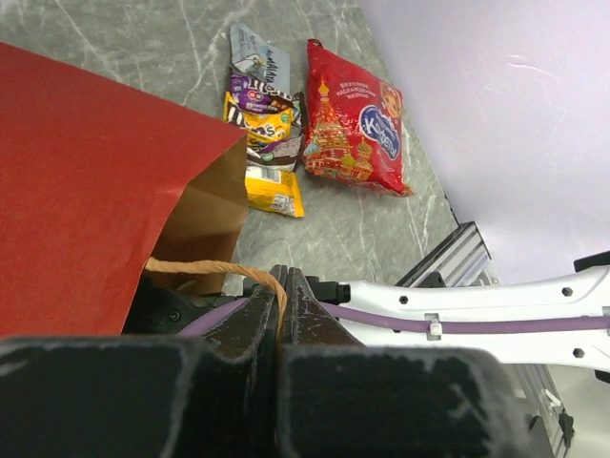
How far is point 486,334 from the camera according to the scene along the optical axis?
22.1 cm

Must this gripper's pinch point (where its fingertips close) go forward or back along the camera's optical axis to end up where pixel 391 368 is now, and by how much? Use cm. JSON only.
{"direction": "back", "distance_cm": 11.6}

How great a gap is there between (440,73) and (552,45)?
186 millimetres

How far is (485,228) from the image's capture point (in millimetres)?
788

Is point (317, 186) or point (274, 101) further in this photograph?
point (317, 186)

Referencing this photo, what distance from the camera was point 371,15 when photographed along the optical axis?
2.490ft

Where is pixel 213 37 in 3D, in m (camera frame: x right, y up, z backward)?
(-0.124, 0.264, -0.505)

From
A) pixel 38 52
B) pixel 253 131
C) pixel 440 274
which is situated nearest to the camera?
pixel 38 52

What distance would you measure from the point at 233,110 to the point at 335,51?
0.961 ft

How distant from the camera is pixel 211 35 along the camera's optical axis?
50.4 cm

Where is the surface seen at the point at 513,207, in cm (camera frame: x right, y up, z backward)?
(41.3, 4.7, -73.0)

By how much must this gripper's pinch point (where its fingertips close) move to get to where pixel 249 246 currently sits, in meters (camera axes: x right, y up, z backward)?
(-0.070, 0.000, -0.324)

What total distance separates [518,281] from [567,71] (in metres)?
0.413

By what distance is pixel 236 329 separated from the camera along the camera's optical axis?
0.284 feet

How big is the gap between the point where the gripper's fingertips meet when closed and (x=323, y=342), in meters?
0.071

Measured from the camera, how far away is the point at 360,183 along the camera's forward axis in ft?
1.839

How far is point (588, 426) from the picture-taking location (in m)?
0.905

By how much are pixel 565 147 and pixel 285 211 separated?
1.635ft

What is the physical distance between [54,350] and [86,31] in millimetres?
491

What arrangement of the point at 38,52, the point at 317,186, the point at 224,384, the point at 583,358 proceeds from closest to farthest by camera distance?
the point at 224,384 < the point at 583,358 < the point at 38,52 < the point at 317,186

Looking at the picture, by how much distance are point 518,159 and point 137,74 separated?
0.646 meters

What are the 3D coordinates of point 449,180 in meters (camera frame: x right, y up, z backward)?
(0.311, 0.108, -0.795)

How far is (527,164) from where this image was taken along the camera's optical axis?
677 millimetres

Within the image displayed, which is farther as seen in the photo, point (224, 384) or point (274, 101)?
point (274, 101)

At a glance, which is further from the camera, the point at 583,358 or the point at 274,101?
the point at 274,101

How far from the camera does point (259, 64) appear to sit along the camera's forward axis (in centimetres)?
51.5

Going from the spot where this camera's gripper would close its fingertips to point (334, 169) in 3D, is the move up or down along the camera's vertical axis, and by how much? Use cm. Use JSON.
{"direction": "up", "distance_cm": 10.6}
